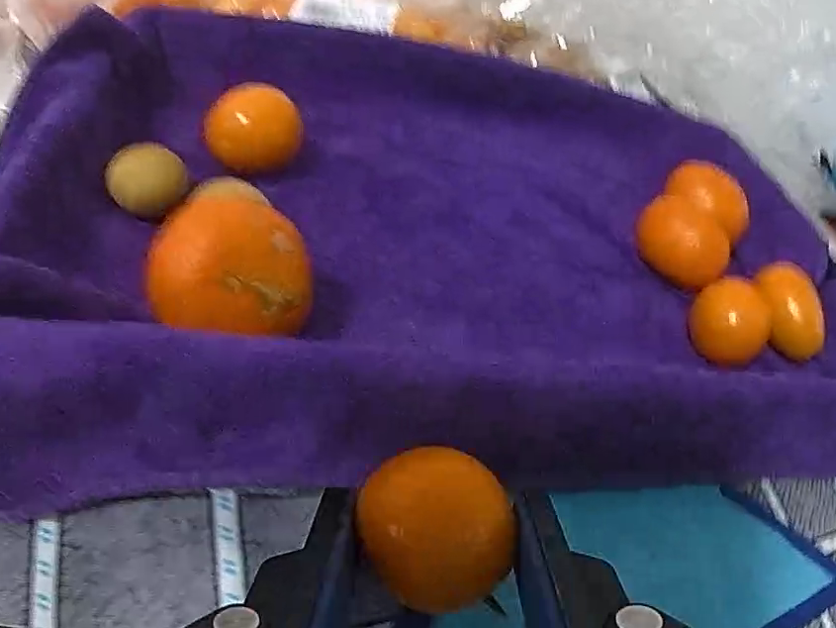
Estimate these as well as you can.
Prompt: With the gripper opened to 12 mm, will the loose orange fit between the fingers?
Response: nope

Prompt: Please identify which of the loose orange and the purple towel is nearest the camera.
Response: the loose orange

